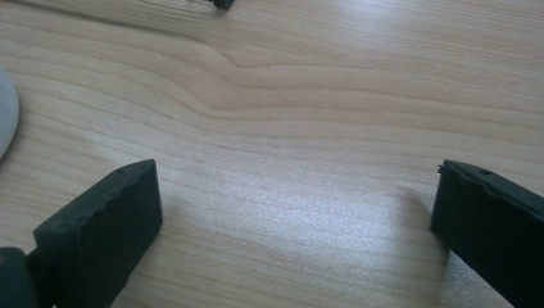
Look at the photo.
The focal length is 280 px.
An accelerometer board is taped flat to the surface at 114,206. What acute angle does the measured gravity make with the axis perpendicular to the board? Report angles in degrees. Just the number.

82

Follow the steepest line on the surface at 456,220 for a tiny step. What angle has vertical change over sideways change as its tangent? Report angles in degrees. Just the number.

79

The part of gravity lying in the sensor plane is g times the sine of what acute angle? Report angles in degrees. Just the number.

26

